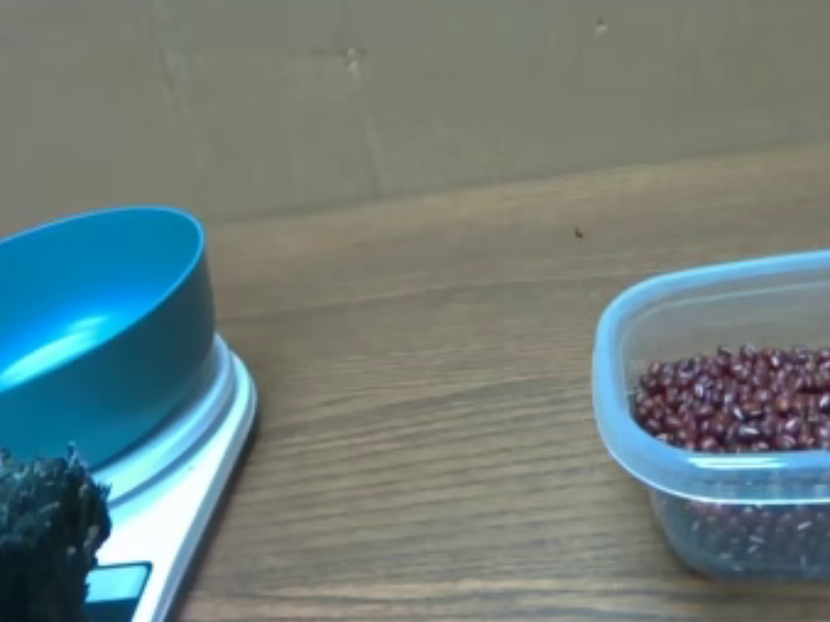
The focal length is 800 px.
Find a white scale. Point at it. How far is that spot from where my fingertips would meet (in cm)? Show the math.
Where the fingertips would meet: pixel (496, 501), depth ≈ 9.5 cm
White scale: pixel (170, 473), depth ≈ 35.2 cm
Ahead = object depth - fingertip depth = 35.2 - 9.5 = 25.7 cm
Right of the fingertips ≈ -14.6 cm
Down from the fingertips ≈ 8.3 cm
Distance = √(ahead² + right² + down²) = √(25.7² + (-14.6)² + 8.3²) = 30.7 cm
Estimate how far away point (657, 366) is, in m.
0.334
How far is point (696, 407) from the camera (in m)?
0.300
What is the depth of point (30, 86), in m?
0.632
